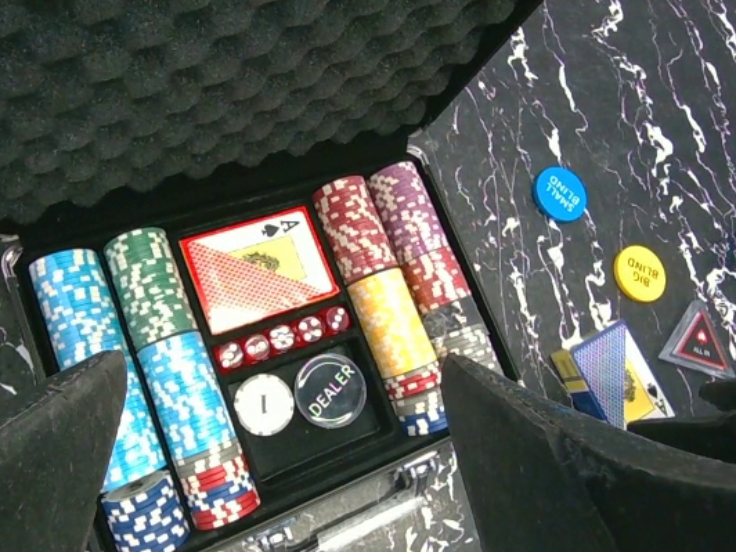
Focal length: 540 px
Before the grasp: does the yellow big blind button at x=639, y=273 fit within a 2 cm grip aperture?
no
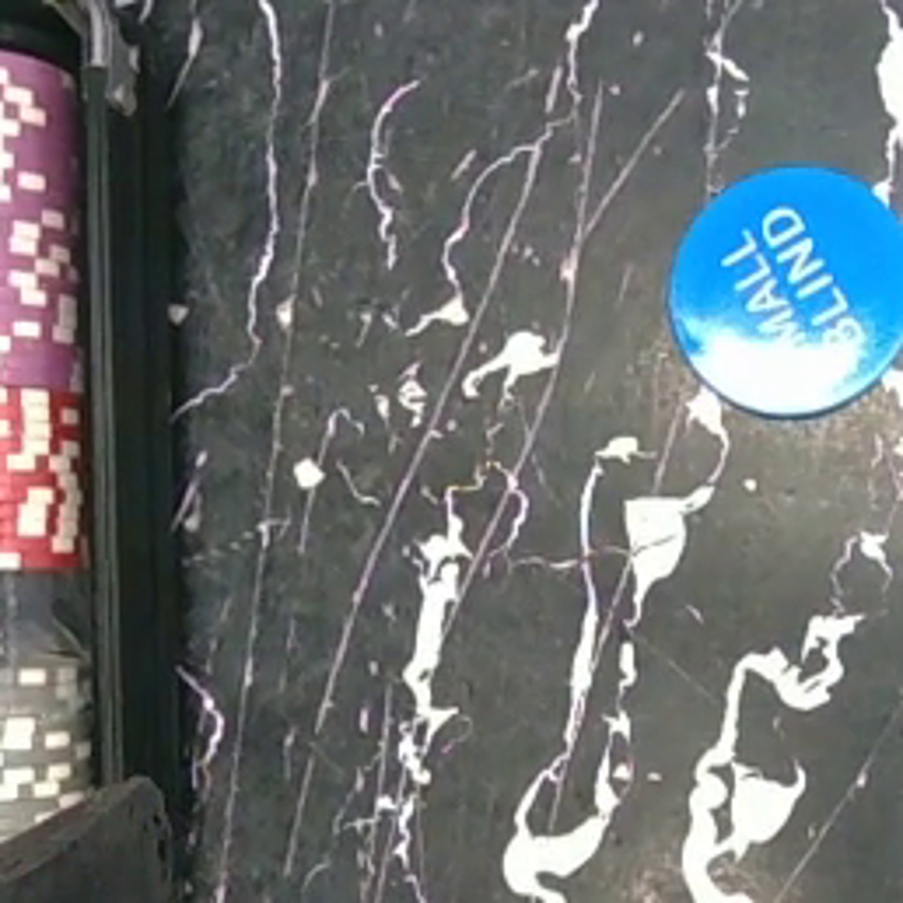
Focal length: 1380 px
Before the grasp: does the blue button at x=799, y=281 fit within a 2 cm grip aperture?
no
